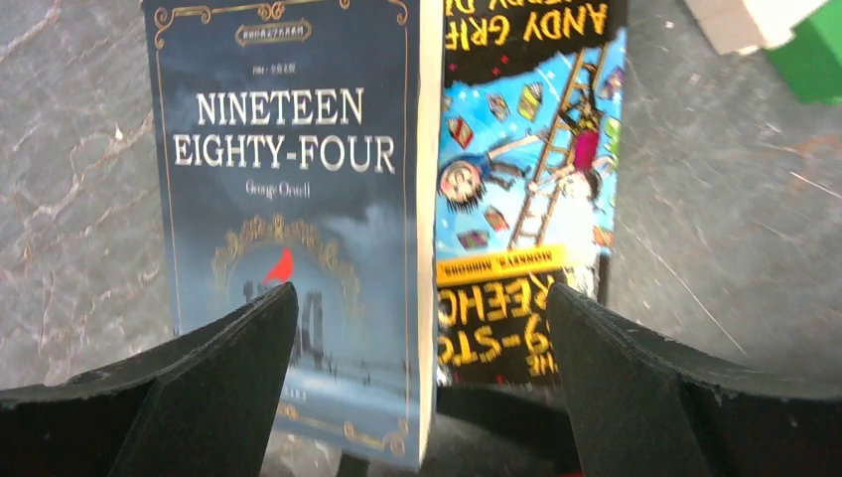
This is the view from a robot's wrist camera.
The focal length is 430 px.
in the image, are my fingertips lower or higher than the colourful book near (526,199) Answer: Lower
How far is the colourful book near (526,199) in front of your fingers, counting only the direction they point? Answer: 2in
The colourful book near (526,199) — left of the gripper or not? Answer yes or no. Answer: No
